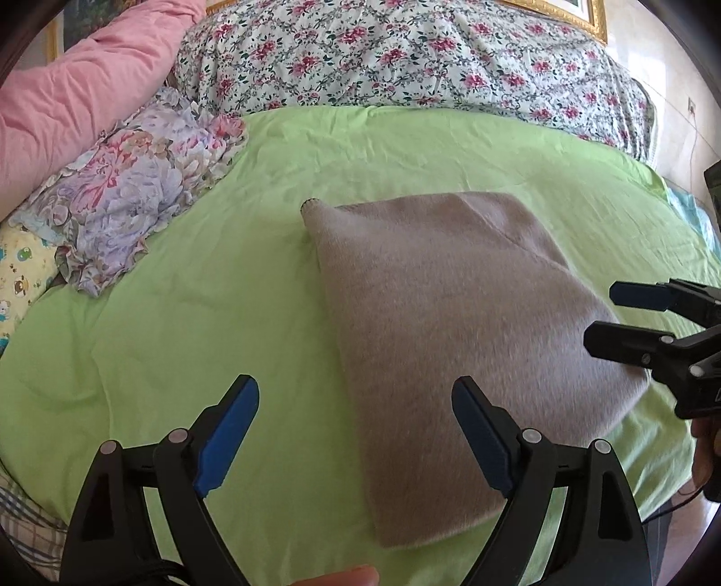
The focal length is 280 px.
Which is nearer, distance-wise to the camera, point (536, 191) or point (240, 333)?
point (240, 333)

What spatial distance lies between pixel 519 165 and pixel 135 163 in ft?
2.268

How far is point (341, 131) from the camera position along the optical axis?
47.0 centimetres

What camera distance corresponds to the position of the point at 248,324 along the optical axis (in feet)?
0.777

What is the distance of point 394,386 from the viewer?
14.3 centimetres

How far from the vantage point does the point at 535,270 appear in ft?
0.618

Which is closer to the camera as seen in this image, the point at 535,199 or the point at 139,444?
the point at 139,444

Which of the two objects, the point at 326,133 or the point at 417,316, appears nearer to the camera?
the point at 417,316

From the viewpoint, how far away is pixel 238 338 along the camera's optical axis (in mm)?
228

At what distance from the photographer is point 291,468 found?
158mm

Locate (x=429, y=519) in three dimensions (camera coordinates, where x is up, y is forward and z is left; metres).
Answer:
(-0.114, 0.110, -0.039)

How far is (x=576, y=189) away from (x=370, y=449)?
558 mm

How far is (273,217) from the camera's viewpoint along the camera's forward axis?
1.140 feet

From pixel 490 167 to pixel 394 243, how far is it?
1.166 ft

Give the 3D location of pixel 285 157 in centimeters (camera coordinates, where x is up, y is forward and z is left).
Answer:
(26.4, 44.6, 12.6)

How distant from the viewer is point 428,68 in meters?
0.387

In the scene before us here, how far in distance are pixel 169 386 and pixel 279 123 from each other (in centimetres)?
49.8
